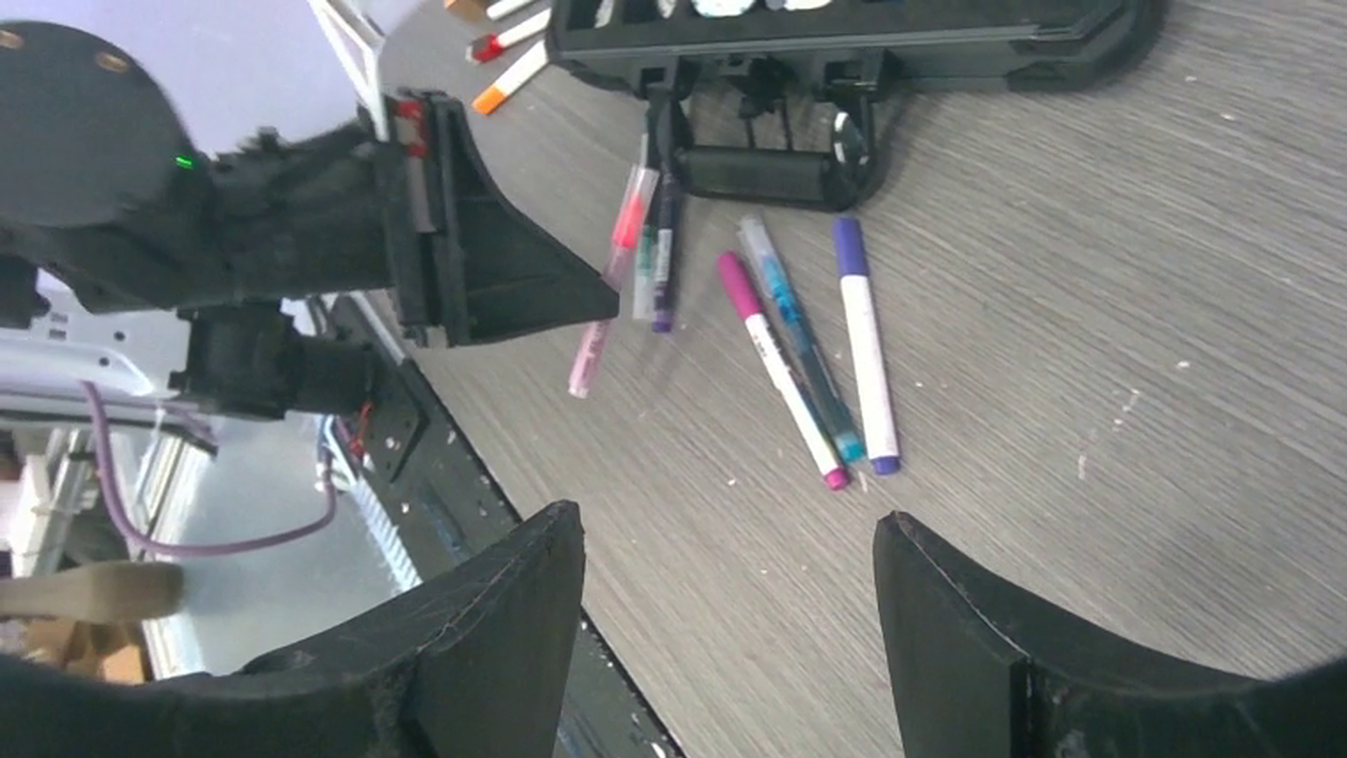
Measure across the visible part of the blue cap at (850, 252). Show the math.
True span ≈ 3.0 cm
Opposite edges: (846, 216), (853, 276)
Apparent span = √((853 - 846)² + (276 - 216)²) = 60 px
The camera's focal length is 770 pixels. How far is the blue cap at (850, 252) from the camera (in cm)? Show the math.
Distance from the camera = focal length × true span / apparent span = 770 × 3.0 / 60 = 38.5 cm
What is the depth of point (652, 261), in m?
0.445
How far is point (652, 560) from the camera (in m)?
0.428
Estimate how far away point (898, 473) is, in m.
0.340
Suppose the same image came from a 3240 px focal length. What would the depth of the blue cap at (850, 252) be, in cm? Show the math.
Distance from the camera = focal length × true span / apparent span = 3240 × 3.0 / 60 = 162.0 cm
